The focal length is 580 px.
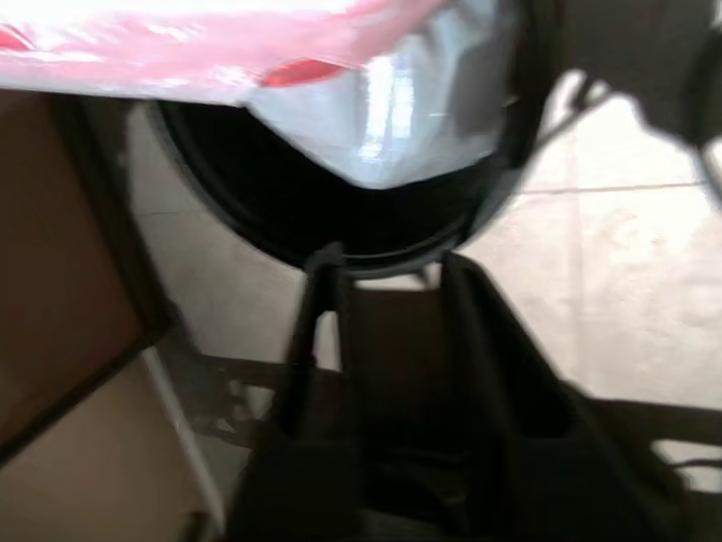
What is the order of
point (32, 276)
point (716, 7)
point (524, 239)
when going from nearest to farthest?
point (716, 7) → point (524, 239) → point (32, 276)

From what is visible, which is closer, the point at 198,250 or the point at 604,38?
the point at 604,38

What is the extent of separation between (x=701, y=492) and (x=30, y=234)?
2.720 feet

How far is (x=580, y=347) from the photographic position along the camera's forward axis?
0.590 m

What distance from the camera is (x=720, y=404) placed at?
548mm

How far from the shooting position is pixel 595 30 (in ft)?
1.558

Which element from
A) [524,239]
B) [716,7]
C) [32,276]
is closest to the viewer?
[716,7]

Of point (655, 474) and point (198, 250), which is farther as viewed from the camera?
point (198, 250)

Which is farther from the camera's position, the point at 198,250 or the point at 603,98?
the point at 198,250

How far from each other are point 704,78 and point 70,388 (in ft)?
2.602

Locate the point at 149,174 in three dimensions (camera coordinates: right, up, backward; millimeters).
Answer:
(-285, 130, -768)

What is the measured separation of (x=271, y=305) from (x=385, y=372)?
177 millimetres

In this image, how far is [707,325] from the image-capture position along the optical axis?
0.521 metres

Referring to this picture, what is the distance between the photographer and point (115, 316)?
0.824 meters

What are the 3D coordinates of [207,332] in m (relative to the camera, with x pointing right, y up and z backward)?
(-0.231, -0.092, -0.857)

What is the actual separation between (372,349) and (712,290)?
14.91 inches

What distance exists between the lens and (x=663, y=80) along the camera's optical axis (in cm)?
46.5

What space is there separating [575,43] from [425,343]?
1.158 ft

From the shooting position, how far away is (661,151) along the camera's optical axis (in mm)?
481

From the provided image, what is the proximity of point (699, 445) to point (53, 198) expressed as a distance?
0.807 meters

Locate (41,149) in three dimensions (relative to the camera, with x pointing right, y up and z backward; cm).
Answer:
(-40.7, 15.5, -72.3)

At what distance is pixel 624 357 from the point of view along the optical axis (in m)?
0.573

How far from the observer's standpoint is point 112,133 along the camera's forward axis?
76.3cm
